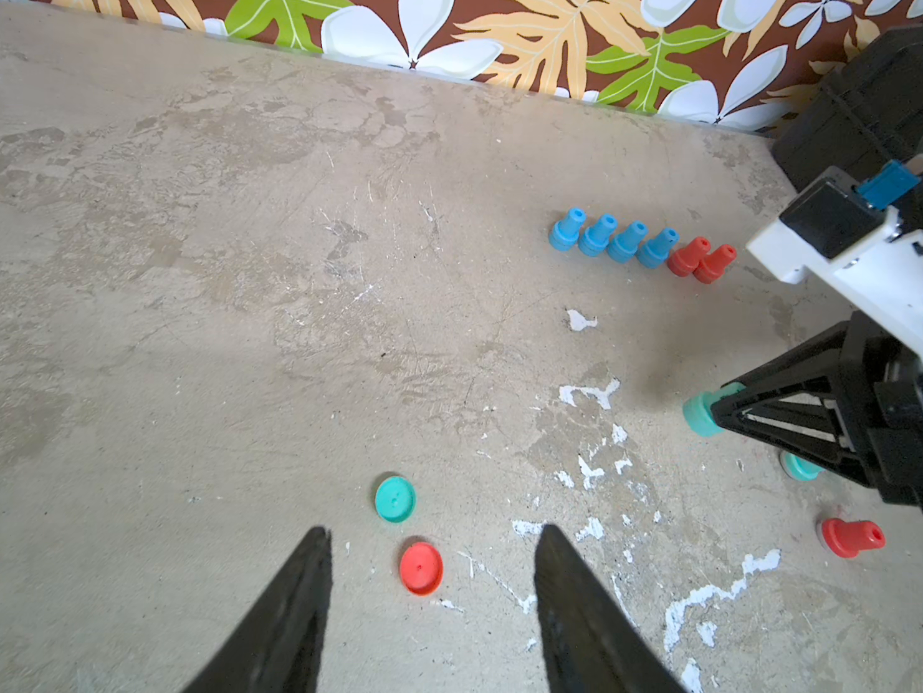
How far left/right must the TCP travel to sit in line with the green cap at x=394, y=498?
left 2.8 centimetres
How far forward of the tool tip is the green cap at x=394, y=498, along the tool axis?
13.0 centimetres
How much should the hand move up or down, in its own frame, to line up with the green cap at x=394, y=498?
down 13.6 centimetres
